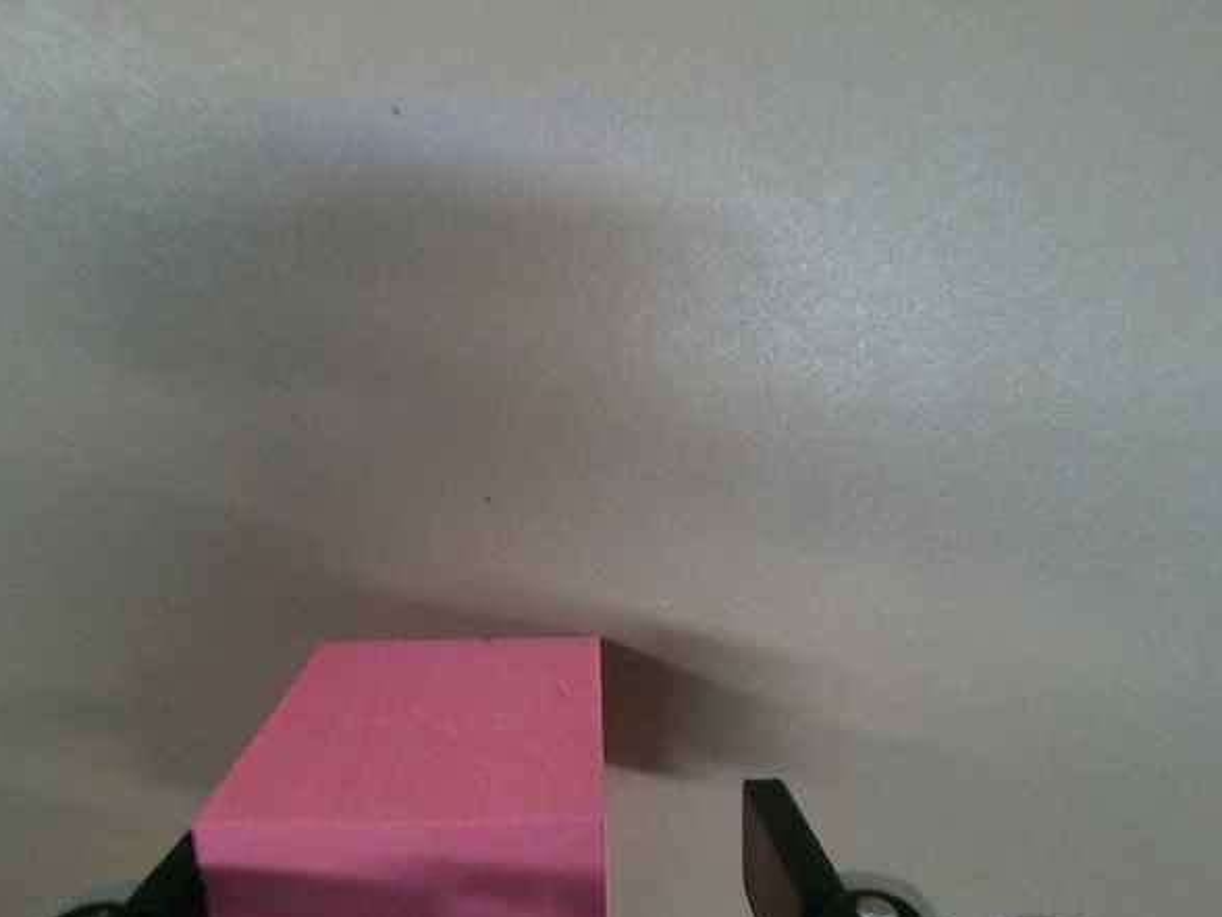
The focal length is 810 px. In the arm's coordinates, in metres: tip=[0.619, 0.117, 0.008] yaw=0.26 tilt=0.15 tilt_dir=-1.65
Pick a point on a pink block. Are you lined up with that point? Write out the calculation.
Pink block: at (402, 834)
Spot straight below the gripper: (509, 793)
Offset right in the image ~ -0.010 m
Offset up in the image ~ 0.025 m (measured in the arm's xy plane; from this camera angle, the point appears below the landing spot)
Image right, in the arm's axes = (cos(yaw), sin(yaw)) = (cos(0.26), sin(0.26)) = (0.966, 0.257)
Image up, in the arm's axes = (-sin(yaw), cos(yaw)) = (-0.257, 0.966)
Move = offset right * image right + offset up * image up = -0.010 * (0.966, 0.257) + 0.025 * (-0.257, 0.966) = (-0.016, 0.022) m
New position = tip + move = (0.619, 0.117) + (-0.016, 0.022) = (0.603, 0.139) m
Distance to move = sqrt((-0.016)**2 + 0.022**2) = 0.027 m
Lined up (within 0.02 m)? 0.027 >= 0.02, so no
